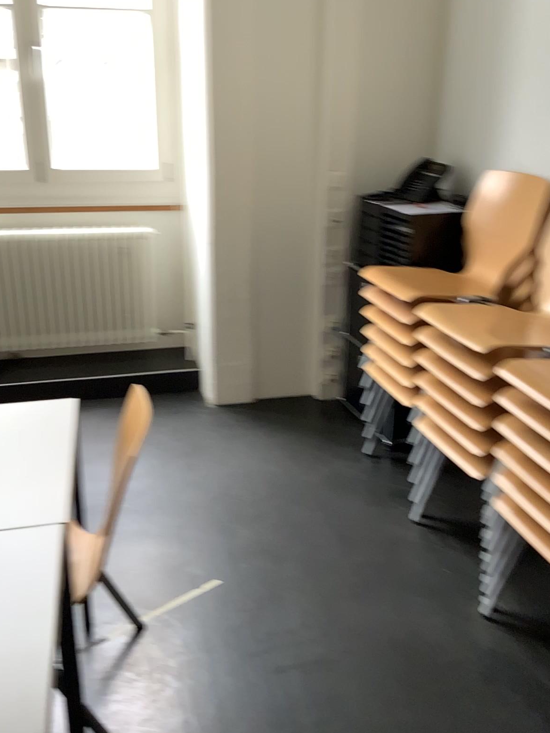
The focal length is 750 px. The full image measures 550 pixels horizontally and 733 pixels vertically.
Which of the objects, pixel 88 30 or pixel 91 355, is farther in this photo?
pixel 91 355

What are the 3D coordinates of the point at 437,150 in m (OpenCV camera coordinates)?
(0.77, -1.03, 3.52)

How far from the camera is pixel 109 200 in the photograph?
3806 millimetres

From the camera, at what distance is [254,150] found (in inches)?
133

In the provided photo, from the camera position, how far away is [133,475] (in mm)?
3076

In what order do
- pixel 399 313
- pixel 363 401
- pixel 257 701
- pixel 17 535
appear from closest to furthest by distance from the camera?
pixel 17 535, pixel 257 701, pixel 399 313, pixel 363 401

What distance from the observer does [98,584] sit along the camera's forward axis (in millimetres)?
2379

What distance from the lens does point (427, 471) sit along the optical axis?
2738 mm

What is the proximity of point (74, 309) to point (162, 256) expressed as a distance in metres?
0.53

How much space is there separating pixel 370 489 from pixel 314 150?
153cm

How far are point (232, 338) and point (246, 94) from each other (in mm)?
1116

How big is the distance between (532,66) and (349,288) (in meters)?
1.21

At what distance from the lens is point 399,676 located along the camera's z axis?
2103 mm

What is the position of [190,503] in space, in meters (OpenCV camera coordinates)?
(-0.32, 0.52, 2.90)

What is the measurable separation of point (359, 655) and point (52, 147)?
2.73m

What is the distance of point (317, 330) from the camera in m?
3.70

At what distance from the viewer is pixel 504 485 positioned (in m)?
2.08

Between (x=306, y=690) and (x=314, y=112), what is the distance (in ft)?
7.77

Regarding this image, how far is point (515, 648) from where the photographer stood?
87.1 inches

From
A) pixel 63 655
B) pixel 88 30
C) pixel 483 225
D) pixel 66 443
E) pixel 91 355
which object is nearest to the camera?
pixel 63 655

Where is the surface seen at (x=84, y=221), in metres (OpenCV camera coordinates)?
(-0.95, -0.73, 3.77)

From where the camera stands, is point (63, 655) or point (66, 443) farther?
point (66, 443)

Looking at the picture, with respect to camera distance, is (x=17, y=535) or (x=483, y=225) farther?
(x=483, y=225)
